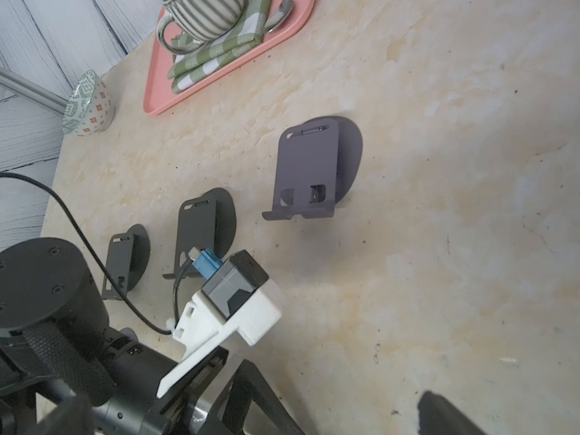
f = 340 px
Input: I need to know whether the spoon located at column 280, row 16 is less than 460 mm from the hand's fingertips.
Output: Yes.
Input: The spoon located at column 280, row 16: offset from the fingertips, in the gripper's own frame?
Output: 24 mm to the right / 97 mm up / 352 mm forward.
